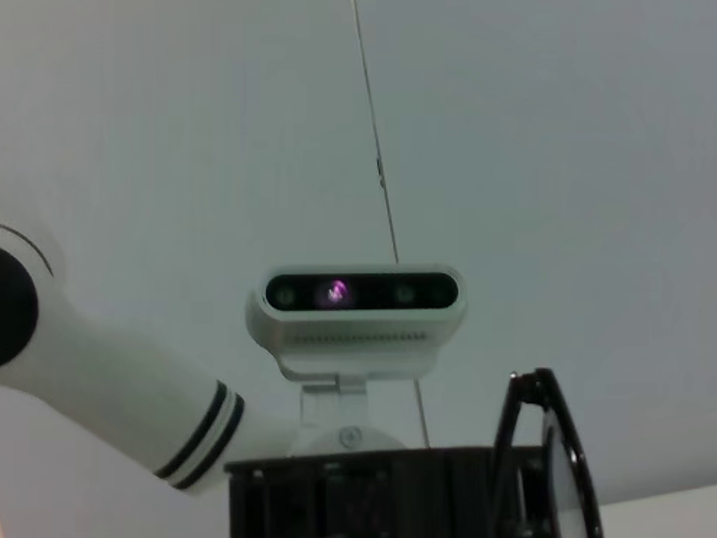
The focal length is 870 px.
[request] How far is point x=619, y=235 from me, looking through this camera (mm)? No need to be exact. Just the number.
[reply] 797
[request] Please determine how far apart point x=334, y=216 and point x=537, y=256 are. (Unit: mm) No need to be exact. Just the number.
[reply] 189
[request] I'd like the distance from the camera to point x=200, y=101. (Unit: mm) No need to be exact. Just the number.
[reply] 793
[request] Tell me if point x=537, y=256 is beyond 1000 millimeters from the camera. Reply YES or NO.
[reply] NO.
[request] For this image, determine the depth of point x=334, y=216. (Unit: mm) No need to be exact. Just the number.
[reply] 800
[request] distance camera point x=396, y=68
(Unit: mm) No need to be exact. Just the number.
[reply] 792
